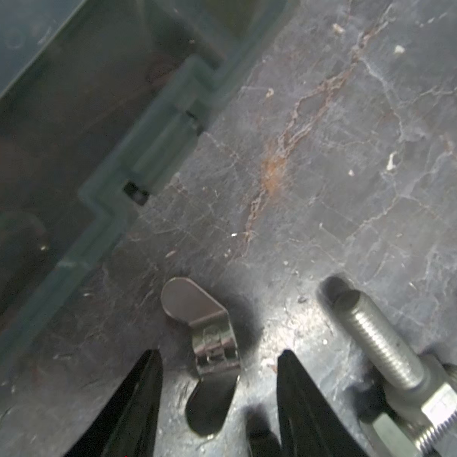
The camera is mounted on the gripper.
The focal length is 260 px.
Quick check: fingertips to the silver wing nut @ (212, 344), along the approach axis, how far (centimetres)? 1 cm.
